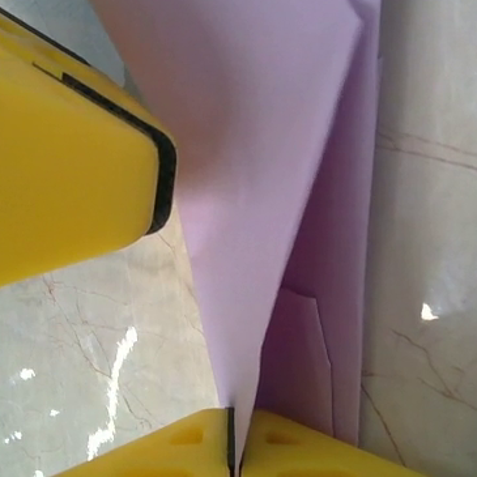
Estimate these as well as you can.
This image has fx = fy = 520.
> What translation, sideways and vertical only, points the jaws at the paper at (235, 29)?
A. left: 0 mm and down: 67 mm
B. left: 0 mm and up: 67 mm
B.
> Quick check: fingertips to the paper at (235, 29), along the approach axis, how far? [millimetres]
24 mm
